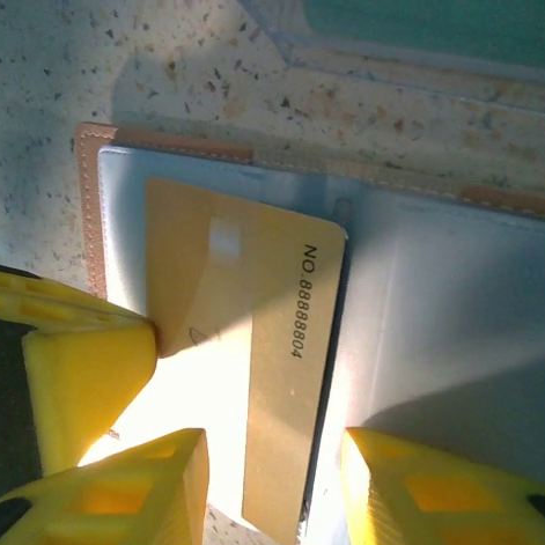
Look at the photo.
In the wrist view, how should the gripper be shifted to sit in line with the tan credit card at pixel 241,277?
Left: 0.3 in / up: 1.2 in
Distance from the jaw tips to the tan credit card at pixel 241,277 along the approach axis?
0.8 in
